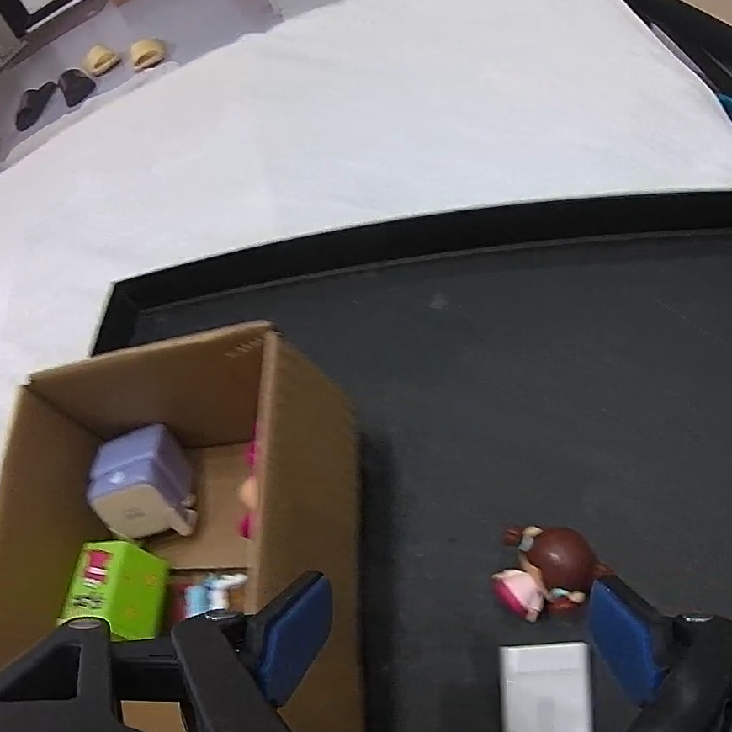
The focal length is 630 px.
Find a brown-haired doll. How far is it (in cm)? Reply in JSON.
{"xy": [559, 564], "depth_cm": 25.5}
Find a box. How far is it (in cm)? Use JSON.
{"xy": [219, 383], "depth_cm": 26.9}
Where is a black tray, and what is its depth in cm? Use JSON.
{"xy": [607, 368], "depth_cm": 31.4}
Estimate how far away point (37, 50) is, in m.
2.010
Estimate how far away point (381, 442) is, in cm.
32.1
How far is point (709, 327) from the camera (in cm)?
31.2
